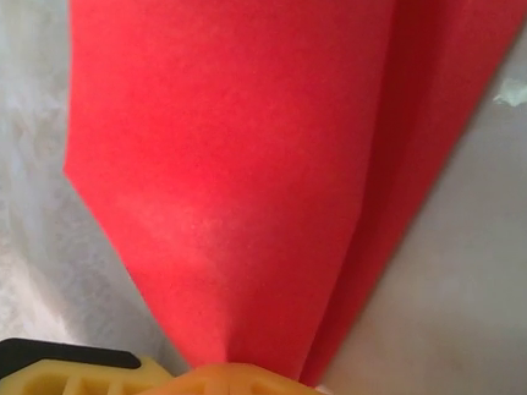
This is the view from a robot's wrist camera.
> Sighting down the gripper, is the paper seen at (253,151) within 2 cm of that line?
No
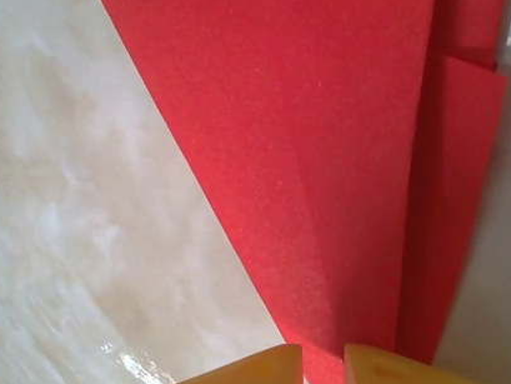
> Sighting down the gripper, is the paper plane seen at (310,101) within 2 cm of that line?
No
